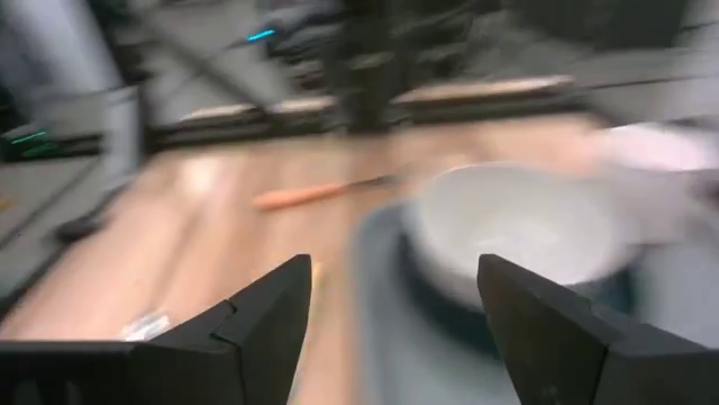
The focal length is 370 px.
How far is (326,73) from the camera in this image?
385 millimetres

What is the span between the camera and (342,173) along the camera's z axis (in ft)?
1.663

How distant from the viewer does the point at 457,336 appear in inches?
11.21

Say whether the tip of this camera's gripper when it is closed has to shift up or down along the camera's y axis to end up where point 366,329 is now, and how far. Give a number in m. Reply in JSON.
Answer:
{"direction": "down", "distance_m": 0.073}

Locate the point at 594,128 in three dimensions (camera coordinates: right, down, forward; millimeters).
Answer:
(360, -118, 557)

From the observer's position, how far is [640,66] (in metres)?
3.240

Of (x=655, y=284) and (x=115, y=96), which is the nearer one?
(x=655, y=284)

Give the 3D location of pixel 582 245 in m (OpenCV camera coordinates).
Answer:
(0.170, 0.031, 0.278)

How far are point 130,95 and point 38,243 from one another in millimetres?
249

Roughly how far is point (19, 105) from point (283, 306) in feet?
2.558

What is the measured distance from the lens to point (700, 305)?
0.289 meters

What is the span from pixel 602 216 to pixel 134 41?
2.019ft

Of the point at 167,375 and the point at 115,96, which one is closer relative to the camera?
the point at 167,375

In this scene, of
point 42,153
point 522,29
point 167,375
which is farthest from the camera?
point 522,29

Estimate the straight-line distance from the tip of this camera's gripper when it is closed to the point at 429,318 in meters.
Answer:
0.211

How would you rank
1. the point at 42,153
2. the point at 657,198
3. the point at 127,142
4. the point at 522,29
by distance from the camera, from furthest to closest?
the point at 522,29 → the point at 42,153 → the point at 127,142 → the point at 657,198

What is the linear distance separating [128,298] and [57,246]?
15.7cm

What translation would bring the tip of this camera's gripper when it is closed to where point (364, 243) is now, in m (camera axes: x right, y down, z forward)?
(-0.006, 0.019, 0.259)

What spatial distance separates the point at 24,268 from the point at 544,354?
0.520 m

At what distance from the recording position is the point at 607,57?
346.9 centimetres

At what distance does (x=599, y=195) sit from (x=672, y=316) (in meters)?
0.114

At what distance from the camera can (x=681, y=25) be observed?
3176mm

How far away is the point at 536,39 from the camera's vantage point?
12.484 feet

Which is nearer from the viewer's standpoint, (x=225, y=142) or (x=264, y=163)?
(x=264, y=163)

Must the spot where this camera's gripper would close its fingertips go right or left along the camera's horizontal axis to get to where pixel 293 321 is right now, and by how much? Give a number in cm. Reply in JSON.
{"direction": "left", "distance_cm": 2.6}

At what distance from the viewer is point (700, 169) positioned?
0.953 ft

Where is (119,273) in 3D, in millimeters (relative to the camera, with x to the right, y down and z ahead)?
(-250, 71, 377)
